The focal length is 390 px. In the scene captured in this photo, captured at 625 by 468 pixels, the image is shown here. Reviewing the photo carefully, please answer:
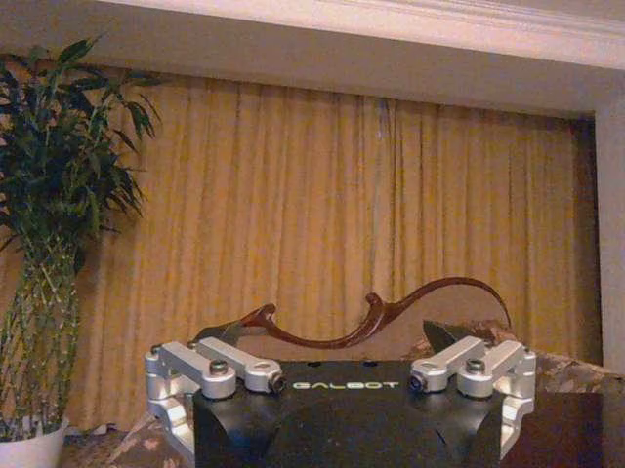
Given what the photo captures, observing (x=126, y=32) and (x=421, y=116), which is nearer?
(x=126, y=32)

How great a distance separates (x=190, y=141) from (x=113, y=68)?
2.214ft

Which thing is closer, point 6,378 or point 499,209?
point 6,378

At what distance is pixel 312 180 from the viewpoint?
260.9 cm

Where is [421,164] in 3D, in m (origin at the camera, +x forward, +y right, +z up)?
(2.755, 0.768, 0.531)

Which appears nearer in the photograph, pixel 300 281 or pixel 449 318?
pixel 449 318

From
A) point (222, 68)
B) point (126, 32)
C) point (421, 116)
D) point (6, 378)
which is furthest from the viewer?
point (421, 116)

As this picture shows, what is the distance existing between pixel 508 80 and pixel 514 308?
5.056ft

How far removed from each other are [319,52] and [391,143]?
2.902 ft

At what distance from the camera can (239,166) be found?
254.5 centimetres

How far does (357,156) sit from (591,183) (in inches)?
72.62

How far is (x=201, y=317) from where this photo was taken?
2445 mm

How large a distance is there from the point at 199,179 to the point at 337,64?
111.8 cm

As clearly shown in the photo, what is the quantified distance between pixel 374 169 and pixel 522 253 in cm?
126.5

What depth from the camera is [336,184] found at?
262.8cm

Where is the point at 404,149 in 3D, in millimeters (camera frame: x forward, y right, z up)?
(2746, 647, 635)

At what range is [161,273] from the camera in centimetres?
242.3

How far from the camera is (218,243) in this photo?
97.84 inches

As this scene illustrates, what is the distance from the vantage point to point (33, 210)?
1658 millimetres

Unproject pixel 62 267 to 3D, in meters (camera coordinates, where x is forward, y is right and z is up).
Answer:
(1.757, -1.166, -0.137)

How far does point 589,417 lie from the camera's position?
2.454 ft

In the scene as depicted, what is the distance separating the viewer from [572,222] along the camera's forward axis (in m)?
2.87

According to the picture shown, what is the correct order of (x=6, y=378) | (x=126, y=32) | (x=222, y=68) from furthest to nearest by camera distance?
1. (x=222, y=68)
2. (x=126, y=32)
3. (x=6, y=378)
